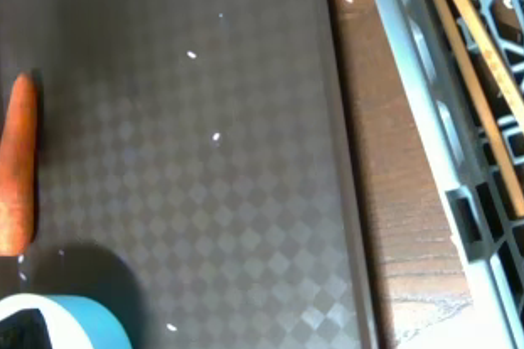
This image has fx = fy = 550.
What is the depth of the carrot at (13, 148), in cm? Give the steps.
Physical size ≈ 13.2 cm
Opposite edges: (9, 255), (16, 79)
Size in the image = sqrt((16 - 9)^2 + (255 - 79)^2) = 176 px
Distance from the camera = focal length * physical size / size in the image = 550 * 13.2 / 176 = 41.2 cm
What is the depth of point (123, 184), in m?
0.39
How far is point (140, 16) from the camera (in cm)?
39.1
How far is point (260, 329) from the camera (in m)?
0.35
